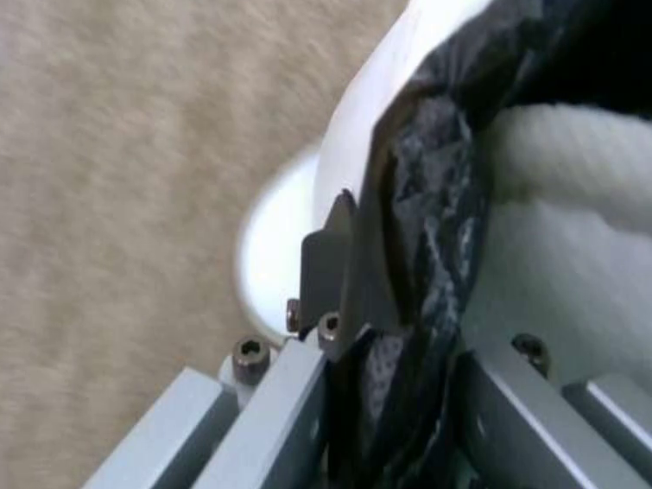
Q1. Tell me the distance from the camera to pixel (41, 198).
A1. 12.9 inches

Q2. Let me know the depth of pixel (30, 156).
A2. 13.3 inches

Q3. What's the length of the vector from pixel (39, 407) to pixel (35, 23)?
A3. 10.4 inches

Q4. Checking: how far is pixel (39, 407) from my camera right now?
A4. 11.2 inches

Q5. Let me know the depth of pixel (547, 395).
A5. 3.4 inches

Q6. farther from camera: pixel (3, 281) or pixel (35, 23)?
A6. pixel (35, 23)

Q7. what is distance of pixel (106, 288) to the camera
A7. 12.4 inches

Q8. how far is it pixel (106, 288) to pixel (41, 198)
A8. 3.2 inches

